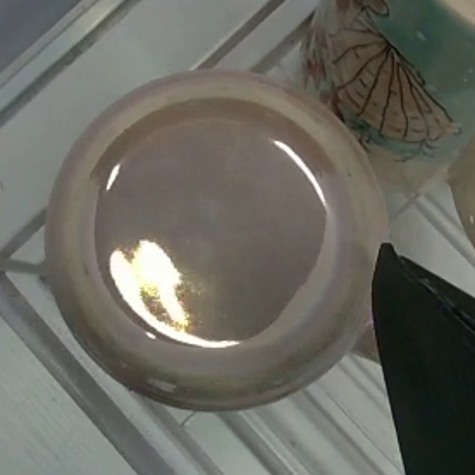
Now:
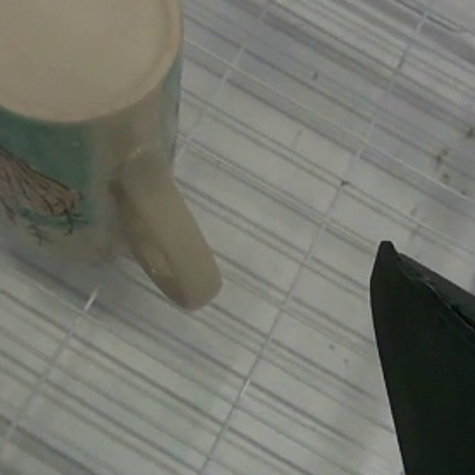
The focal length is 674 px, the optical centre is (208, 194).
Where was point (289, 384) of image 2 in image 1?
out of view
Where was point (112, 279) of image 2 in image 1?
[394, 207]
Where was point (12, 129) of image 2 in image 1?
[442, 39]
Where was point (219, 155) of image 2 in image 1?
out of view
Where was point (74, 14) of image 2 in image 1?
out of view
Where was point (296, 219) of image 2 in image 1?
out of view
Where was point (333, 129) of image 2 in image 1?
out of view
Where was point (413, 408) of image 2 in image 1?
on the gripper
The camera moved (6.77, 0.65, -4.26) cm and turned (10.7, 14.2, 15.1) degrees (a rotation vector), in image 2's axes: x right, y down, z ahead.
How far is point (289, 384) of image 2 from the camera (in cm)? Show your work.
Same point in image 1: out of view, so can't triangulate
Estimated depth ≈ 36.2 cm
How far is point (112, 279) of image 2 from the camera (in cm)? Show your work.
Same point in image 1: (394, 207)
Lens distortion: small
Without the rotation = (394, 207) rotated by (-10.7, -14.2, -15.1) degrees = (239, 305)
Parallax in x = 239 - 112 = 127 px
Pixels from centre = 239 - 208 = 31 px
Depth = (focal length * move right - pixels from centre * move ahead) / parallax = (674 * 6.77 - 31 * (-4.26)) / 127 = (4562.98 - (-132.06)) / 127 = 4695.04 / 127 = 37.0 cm
